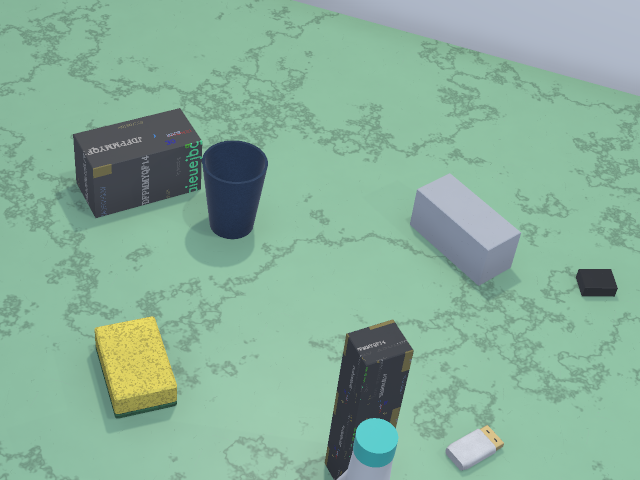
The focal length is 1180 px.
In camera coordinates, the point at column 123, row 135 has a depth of 1.26 meters.
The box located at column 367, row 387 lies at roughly 0.95 meters from the camera.
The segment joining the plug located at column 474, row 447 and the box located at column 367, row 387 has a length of 0.19 meters.
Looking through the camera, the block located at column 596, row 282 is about 1.26 meters away.
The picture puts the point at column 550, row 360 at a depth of 1.19 meters.
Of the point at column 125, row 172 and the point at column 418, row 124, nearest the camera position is the point at column 125, row 172.
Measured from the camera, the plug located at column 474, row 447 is 1.09 meters away.
